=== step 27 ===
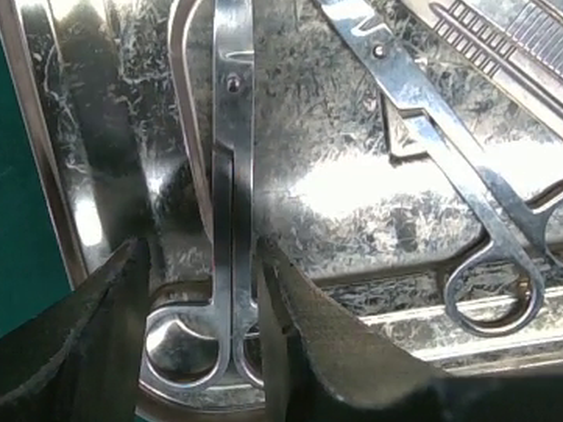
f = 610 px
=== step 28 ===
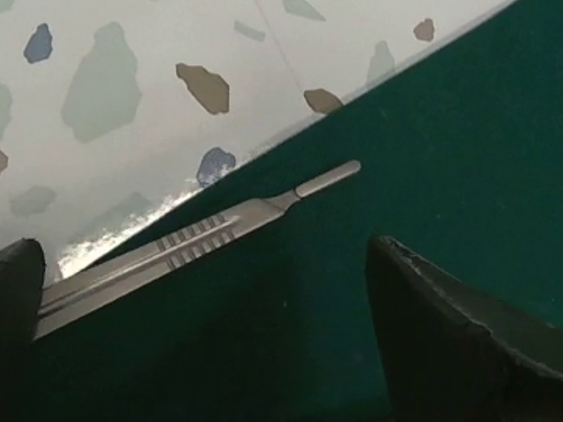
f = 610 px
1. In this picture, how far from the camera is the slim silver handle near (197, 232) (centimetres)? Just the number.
16.7
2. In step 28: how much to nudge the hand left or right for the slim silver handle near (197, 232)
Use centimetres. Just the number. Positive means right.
-0.3
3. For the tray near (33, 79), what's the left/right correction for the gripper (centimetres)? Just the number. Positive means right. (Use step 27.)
-4.2
